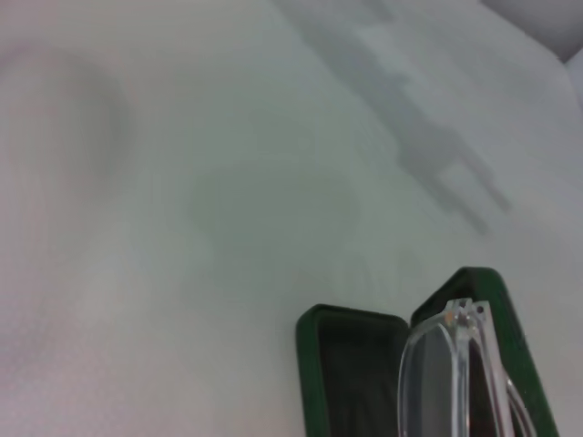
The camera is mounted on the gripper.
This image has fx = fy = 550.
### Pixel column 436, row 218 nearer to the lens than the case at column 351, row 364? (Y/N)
N

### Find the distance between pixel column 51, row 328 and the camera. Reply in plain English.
The distance from the camera to pixel column 51, row 328 is 0.211m.

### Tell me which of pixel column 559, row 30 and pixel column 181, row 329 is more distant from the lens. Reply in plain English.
Checking pixel column 559, row 30 against pixel column 181, row 329, the farther from the camera turns out to be pixel column 559, row 30.

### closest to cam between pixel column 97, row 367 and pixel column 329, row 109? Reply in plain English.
For pixel column 97, row 367 versus pixel column 329, row 109, closer to the camera is pixel column 97, row 367.

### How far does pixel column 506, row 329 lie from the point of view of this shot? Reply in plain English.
From the look of it, pixel column 506, row 329 is 0.233m from the camera.

